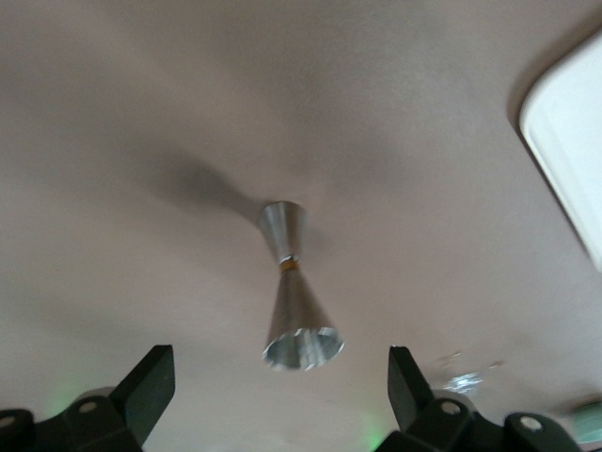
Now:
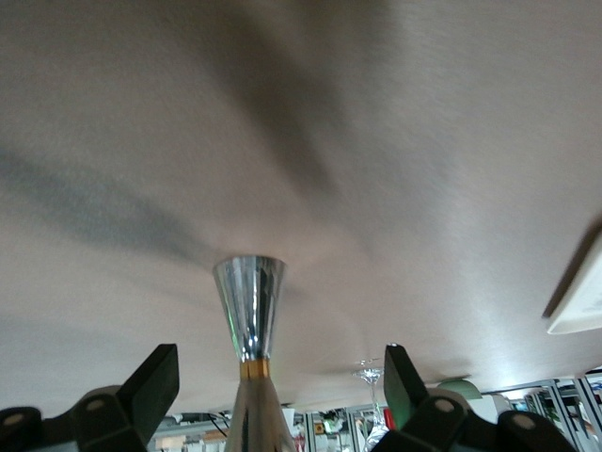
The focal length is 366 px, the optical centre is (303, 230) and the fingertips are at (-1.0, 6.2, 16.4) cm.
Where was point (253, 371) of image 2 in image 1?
[287, 266]
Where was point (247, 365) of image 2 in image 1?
[283, 264]
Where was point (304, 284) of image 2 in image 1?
[325, 228]
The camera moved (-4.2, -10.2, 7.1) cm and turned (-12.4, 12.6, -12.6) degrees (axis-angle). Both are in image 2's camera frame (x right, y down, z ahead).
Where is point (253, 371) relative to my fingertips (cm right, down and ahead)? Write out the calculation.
In image 1: (287, 266)
Lens distortion: small
With the camera's turn undone = (287, 266) rotated by (12.4, -12.6, 12.6) degrees = (205, 173)
Parallax in y = 173 - 371 = -198 px
Pixels from centre = 173 - 230 = -57 px
Depth = (focal length × move down - pixels from centre × move ahead) / parallax = (366 × (-10.2) - (-57) × 7.1) / (-198) = (-3733.2 - (-404.7)) / (-198) = -3328.5 / (-198) = 16.8 cm
Right of the camera = (x - centre x) × depth / focal length = (253 - 303) × 16.8 / 366 = -2.3 cm
Down from the camera = (y - centre y) × depth / focal length = (371 - 230) × 16.8 / 366 = 6.5 cm
Offset = (right, down, depth) - fingertips = (-2.3, 6.5, 16.8) - (-1.0, 6.2, 16.4) = (-1.3, 0.3, 0.4) cm
Between the fingers? yes
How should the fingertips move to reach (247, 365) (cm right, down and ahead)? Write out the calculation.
In image 1: (283, 264)
Lens distortion: small
With the camera's turn undone = (283, 264) rotated by (12.4, -12.6, 12.6) degrees = (202, 170)
Parallax in y = 170 - 365 = -195 px
Pixels from centre = 170 - 230 = -60 px
Depth = (focal length × move down - pixels from centre × move ahead) / parallax = (366 × (-10.2) - (-60) × 7.1) / (-195) = (-3733.2 - (-426)) / (-195) = -3307.2 / (-195) = 17.0 cm
Right of the camera = (x - centre x) × depth / focal length = (247 - 303) × 17.0 / 366 = -2.6 cm
Down from the camera = (y - centre y) × depth / focal length = (365 - 230) × 17.0 / 366 = 6.3 cm
Offset = (right, down, depth) - fingertips = (-2.6, 6.3, 17.0) - (-1.0, 6.2, 16.4) = (-1.6, 0.1, 0.6) cm
Between the fingers? yes
